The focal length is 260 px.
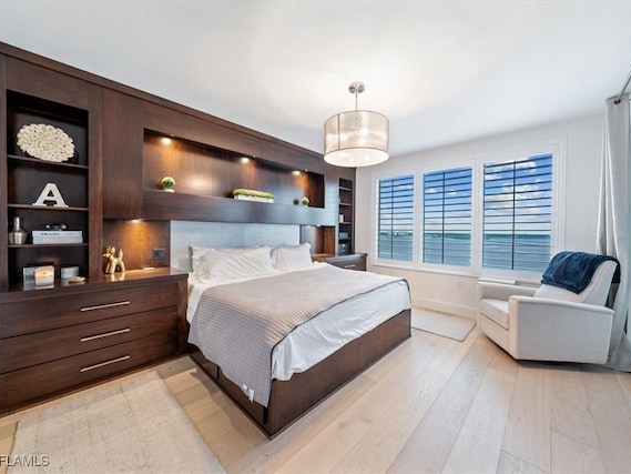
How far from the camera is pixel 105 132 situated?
8.03 ft

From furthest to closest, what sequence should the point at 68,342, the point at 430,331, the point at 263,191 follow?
the point at 263,191
the point at 430,331
the point at 68,342

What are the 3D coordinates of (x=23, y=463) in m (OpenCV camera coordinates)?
(-1.55, 1.21, 1.47)

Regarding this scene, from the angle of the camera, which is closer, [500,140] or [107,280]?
[107,280]

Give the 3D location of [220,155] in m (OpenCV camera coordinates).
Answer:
(-1.23, -1.06, 3.48)

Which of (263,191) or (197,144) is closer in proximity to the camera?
(197,144)

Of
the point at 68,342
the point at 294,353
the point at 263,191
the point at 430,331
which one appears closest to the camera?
the point at 294,353

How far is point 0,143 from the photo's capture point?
201 centimetres

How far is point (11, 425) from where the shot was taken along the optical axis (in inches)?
69.1

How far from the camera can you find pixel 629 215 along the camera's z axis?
2316mm

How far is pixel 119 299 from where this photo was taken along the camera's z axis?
2274mm

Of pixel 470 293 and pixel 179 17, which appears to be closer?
pixel 179 17

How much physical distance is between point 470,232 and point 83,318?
4.49 m

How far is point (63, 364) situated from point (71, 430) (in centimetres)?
55

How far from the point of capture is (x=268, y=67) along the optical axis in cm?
212

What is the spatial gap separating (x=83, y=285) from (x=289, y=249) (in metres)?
2.19

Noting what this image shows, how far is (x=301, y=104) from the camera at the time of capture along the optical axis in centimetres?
273

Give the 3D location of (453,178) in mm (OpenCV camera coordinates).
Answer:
(2145, -912, 3947)

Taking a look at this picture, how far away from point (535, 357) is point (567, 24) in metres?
2.62

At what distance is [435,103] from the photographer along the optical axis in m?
2.63

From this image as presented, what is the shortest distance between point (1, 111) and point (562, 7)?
12.5 feet

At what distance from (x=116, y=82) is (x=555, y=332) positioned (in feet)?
15.0

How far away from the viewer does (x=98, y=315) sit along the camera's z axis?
2.18 metres
